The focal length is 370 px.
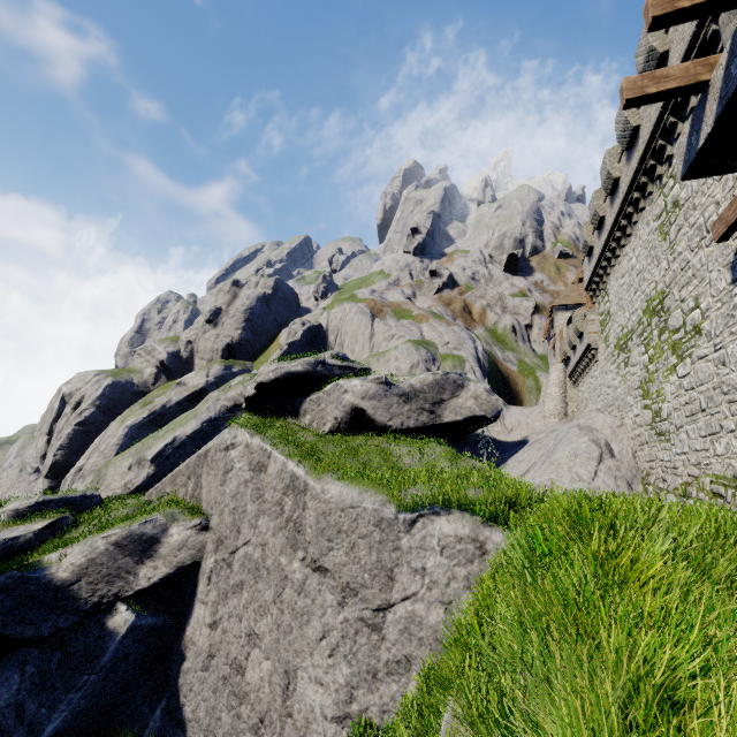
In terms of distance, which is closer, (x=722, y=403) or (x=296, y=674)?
(x=722, y=403)

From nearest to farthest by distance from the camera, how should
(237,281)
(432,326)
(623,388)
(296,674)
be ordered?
(296,674) → (623,388) → (432,326) → (237,281)

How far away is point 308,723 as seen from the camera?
15.3m

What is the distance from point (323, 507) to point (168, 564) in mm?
12665

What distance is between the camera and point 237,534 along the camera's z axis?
69.8ft

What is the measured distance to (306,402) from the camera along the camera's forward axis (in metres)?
26.9

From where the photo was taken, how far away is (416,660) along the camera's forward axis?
1318cm

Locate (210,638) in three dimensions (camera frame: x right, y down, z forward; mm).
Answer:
(-9326, 15904, 21703)

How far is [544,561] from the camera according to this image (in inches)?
228

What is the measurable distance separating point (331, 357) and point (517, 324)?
1592 inches

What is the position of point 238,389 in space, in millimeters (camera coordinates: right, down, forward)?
(-14117, 2322, 40156)

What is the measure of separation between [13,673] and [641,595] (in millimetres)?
30390

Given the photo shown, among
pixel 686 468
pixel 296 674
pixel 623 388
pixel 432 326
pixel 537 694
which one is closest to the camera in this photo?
pixel 537 694

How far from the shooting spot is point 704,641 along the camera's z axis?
4.09m

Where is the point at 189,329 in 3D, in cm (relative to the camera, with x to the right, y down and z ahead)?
(-3238, -697, 6662)

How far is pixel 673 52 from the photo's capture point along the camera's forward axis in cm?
1259

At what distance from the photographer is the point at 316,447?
71.9ft

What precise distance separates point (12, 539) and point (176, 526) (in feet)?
32.5

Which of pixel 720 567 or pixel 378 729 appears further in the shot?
pixel 378 729

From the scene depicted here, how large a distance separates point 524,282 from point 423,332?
34.1 m

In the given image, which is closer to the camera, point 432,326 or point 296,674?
point 296,674

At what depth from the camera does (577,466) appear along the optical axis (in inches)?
742

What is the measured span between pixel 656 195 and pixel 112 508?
37.1 m
